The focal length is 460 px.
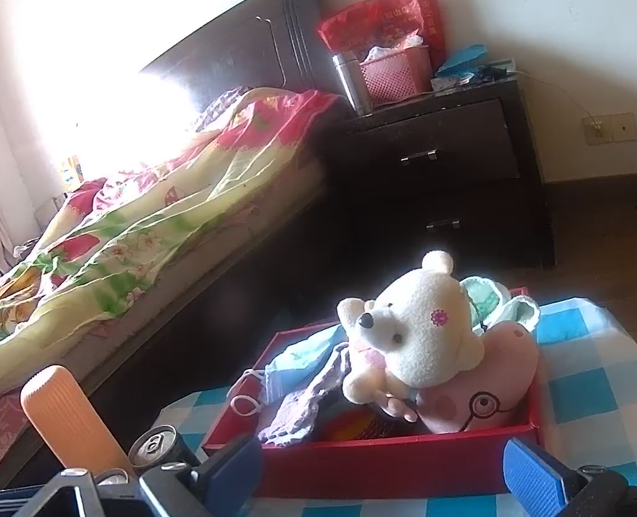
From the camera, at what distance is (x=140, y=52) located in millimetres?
1868

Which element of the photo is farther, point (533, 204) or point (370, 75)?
point (370, 75)

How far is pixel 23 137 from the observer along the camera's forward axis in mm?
2614

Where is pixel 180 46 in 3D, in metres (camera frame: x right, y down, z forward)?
(-0.573, -0.869, 1.671)

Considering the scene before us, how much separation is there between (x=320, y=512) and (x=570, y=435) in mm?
215

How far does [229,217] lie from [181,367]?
0.31m

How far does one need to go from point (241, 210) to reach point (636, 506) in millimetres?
925

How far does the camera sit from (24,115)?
2.52 m

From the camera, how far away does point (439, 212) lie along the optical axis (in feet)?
3.75

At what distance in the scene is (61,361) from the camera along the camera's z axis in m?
0.58

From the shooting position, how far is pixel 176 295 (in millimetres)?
796

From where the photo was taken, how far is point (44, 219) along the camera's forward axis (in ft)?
9.13

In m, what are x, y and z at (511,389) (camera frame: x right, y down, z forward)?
(0.124, 0.082, 0.270)

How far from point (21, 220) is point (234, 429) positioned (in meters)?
3.04

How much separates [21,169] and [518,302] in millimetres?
3384

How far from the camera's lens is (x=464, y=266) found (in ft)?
3.87

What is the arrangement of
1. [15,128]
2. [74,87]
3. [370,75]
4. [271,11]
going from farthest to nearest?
[15,128], [74,87], [271,11], [370,75]

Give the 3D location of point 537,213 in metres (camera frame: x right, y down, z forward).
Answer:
(0.516, -0.122, 1.015)

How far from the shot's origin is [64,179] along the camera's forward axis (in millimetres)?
2387

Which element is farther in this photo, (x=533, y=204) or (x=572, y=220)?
(x=572, y=220)

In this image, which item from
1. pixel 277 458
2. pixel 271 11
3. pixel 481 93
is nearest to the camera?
pixel 277 458

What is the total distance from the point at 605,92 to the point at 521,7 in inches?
13.96

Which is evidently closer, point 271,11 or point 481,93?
point 481,93
